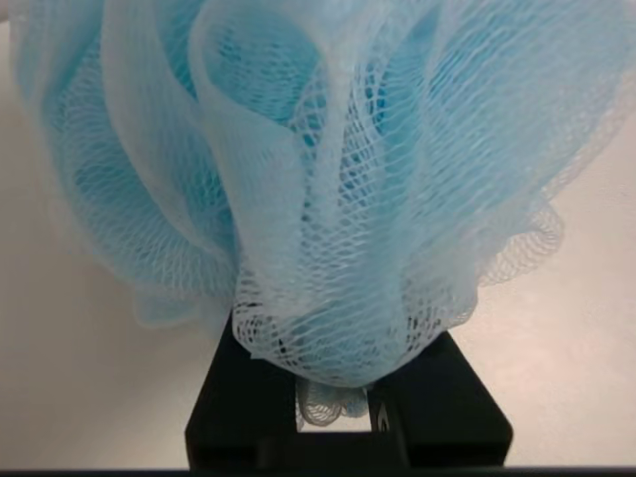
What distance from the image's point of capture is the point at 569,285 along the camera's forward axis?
19.2 centimetres

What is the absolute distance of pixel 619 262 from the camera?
0.636 ft

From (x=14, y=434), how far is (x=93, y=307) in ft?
0.222

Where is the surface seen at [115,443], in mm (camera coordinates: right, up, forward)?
(-90, -91, 180)

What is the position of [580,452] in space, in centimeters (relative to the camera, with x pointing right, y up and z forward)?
(11.2, -9.2, 19.0)

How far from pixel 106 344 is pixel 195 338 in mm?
40

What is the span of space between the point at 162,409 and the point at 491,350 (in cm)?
14.6

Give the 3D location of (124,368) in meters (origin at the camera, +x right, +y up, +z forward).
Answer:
(-0.086, -0.058, 0.182)

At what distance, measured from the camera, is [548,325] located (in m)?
0.191

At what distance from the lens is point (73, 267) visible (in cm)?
18.2

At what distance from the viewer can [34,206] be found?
7.16 inches

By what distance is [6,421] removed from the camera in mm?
178

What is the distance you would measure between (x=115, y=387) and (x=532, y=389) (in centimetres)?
18.2

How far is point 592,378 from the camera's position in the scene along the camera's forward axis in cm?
19.1

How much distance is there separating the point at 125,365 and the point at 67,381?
0.027 metres

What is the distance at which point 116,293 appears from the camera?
18.2 centimetres

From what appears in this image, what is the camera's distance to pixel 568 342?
0.627ft

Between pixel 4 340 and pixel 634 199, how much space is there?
285mm
